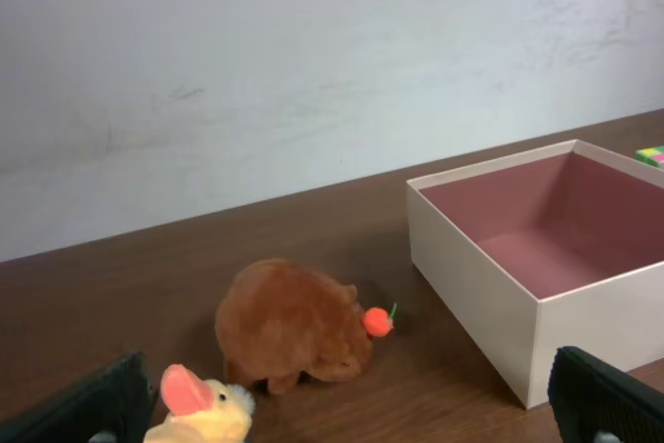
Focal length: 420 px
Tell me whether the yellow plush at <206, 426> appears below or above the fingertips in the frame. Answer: In the frame, the yellow plush at <206, 426> is below the fingertips.
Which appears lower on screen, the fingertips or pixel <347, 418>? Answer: In the camera image, pixel <347, 418> appears lower than the fingertips.
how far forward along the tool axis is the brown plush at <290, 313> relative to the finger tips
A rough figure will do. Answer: Still 157 mm.
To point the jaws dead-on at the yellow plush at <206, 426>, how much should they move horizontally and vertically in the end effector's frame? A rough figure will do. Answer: You'd move 86 mm left and 139 mm down.
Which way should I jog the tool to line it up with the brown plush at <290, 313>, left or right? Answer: Confirmed: left.
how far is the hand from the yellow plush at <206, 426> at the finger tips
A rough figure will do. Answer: I estimate 189 mm.
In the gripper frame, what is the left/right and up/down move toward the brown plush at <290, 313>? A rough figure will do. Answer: Shift 44 mm left and 107 mm down.
